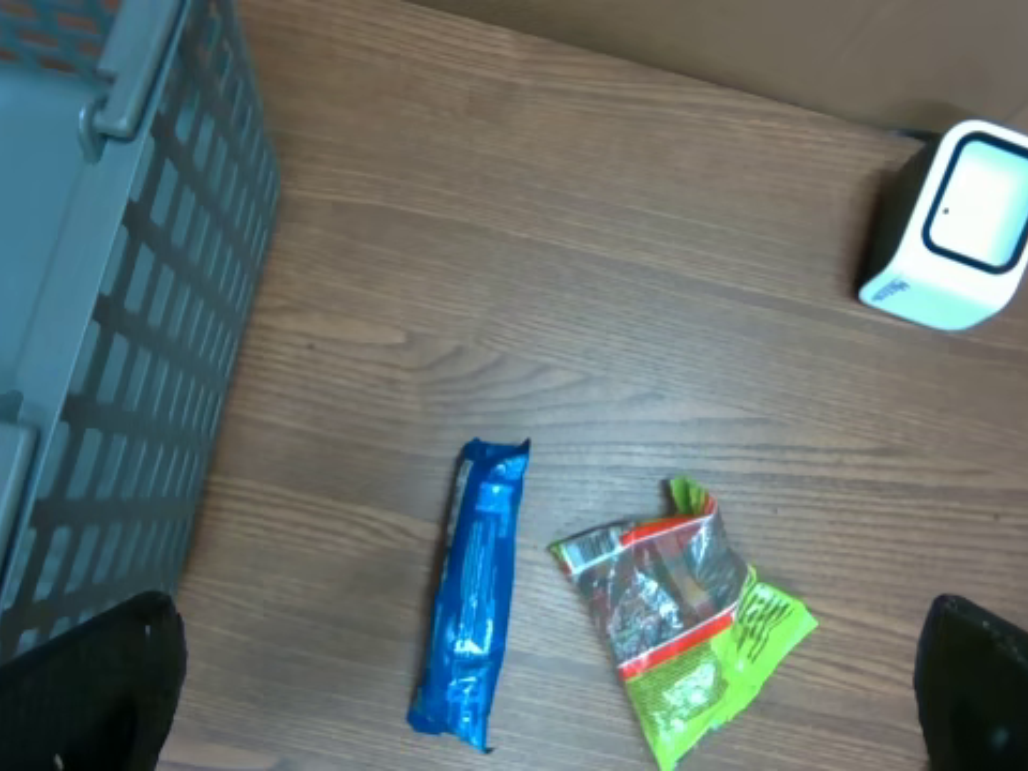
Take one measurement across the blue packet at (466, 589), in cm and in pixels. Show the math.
Real size ≈ 4.4 cm
Opposite edges: (440, 585), (510, 597)
Size in pixels = √((510 - 440)² + (597 - 585)²) = 71 px
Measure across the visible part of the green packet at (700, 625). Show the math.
Real size ≈ 14.4 cm
Opposite edges: (643, 520), (744, 706)
Size in pixels = √((744 - 643)² + (706 - 520)²) = 212 px
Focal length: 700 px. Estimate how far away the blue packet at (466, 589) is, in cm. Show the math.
Distance = focal length × real size / size in pixels = 700 × 4.4 / 71 = 43.4 cm
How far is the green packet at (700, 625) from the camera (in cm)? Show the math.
Distance = focal length × real size / size in pixels = 700 × 14.4 / 212 = 47.5 cm
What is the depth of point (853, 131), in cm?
56.0
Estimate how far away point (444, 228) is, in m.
0.506
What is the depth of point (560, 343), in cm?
50.1
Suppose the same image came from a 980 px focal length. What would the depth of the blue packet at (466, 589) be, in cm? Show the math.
Distance = focal length × real size / size in pixels = 980 × 4.4 / 71 = 60.7 cm
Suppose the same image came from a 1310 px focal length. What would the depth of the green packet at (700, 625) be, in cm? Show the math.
Distance = focal length × real size / size in pixels = 1310 × 14.4 / 212 = 89.0 cm
